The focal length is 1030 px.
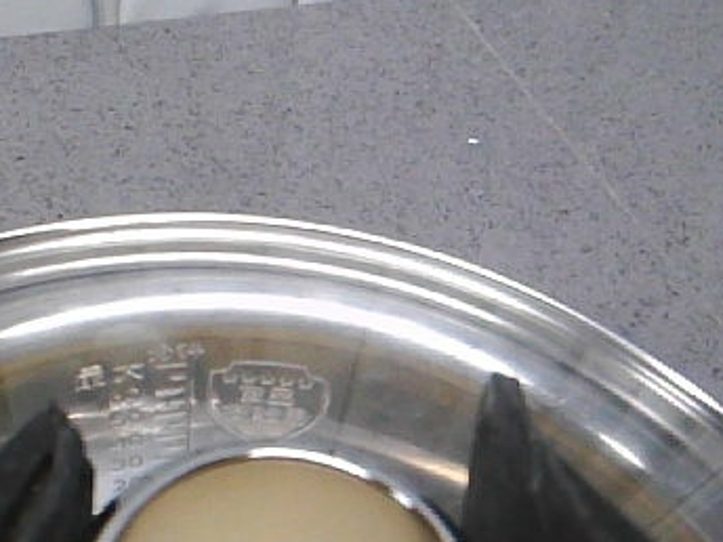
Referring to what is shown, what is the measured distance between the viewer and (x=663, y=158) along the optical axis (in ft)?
1.61

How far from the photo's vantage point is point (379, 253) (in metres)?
0.22

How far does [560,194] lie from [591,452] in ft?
0.89

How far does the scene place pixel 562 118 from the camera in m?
0.50

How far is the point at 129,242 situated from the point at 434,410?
0.07 metres

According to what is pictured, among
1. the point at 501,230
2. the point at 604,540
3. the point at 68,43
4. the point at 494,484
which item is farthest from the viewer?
the point at 68,43

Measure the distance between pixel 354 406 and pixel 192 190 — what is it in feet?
0.75

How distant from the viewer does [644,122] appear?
1.668ft

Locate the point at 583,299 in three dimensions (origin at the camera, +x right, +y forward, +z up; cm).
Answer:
(8.8, 41.7, -1.1)

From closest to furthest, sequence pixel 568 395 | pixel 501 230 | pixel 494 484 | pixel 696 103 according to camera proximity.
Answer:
pixel 494 484, pixel 568 395, pixel 501 230, pixel 696 103

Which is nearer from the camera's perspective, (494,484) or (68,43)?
(494,484)

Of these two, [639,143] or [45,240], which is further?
[639,143]

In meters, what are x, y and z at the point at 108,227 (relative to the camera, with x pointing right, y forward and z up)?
(-0.054, 0.216, 0.009)

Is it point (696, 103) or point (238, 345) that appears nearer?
point (238, 345)

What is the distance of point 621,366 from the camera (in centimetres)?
20.9

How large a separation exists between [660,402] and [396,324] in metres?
0.05

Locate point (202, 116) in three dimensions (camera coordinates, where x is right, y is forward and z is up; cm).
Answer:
(-7.2, 46.3, 7.0)

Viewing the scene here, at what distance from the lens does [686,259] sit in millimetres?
442

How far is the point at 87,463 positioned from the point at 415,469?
0.12 m

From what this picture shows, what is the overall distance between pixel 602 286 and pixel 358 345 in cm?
22.8

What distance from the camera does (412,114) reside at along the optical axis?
48.7cm

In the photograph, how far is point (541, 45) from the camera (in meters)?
0.55

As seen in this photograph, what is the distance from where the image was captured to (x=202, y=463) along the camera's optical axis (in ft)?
0.36
